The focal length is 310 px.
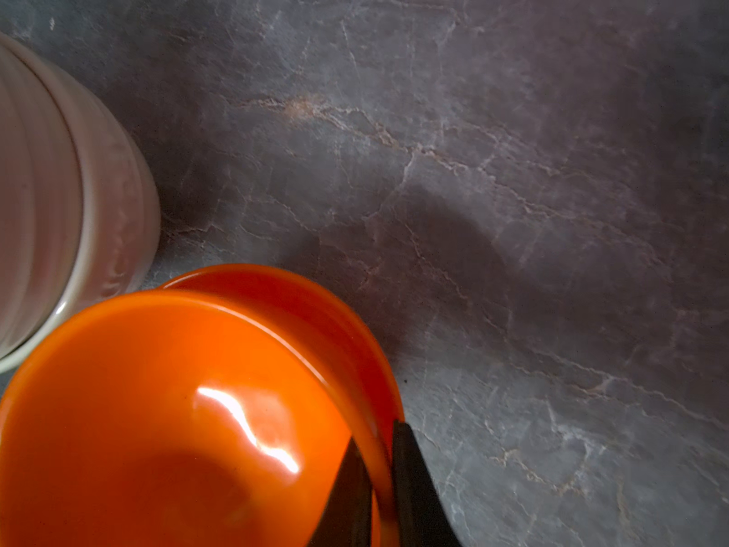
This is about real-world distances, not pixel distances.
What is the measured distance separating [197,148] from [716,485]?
0.998ft

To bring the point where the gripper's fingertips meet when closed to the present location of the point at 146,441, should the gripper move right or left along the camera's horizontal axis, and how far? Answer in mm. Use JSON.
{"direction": "left", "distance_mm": 80}

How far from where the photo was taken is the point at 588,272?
145 mm

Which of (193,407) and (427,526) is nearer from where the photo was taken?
(427,526)

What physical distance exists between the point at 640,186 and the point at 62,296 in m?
0.238

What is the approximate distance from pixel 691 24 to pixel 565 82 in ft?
0.203

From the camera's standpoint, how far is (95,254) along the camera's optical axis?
0.347 ft

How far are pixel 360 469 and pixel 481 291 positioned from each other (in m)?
0.103

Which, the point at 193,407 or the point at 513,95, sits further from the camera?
the point at 513,95

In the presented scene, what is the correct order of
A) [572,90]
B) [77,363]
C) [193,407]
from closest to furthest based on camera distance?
[77,363] → [193,407] → [572,90]

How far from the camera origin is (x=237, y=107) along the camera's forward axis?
0.533 ft

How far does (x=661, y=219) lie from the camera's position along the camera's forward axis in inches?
5.54

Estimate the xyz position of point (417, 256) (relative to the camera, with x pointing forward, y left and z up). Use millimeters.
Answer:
(154, -27, 8)

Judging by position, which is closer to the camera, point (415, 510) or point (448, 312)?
point (415, 510)

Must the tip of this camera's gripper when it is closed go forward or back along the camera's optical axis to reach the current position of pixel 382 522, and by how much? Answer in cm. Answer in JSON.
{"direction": "back", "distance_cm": 2.4}

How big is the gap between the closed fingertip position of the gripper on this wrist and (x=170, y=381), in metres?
0.073

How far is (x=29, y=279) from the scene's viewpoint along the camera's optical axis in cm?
9.4

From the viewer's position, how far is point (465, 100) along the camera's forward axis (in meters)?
0.149

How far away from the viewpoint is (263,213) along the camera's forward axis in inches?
6.40

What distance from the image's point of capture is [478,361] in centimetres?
15.2

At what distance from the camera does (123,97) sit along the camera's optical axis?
169 millimetres

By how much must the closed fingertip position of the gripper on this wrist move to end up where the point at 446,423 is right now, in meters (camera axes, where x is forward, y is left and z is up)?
(0.059, -0.037, -0.022)

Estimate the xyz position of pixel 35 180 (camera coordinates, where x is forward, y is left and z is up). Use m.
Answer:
(0.091, 0.093, 0.025)

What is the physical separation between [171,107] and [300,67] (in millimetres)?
72

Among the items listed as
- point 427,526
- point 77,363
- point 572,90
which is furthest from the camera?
point 572,90

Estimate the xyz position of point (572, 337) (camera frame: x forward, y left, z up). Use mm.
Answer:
(147, -103, -29)

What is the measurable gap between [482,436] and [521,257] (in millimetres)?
86
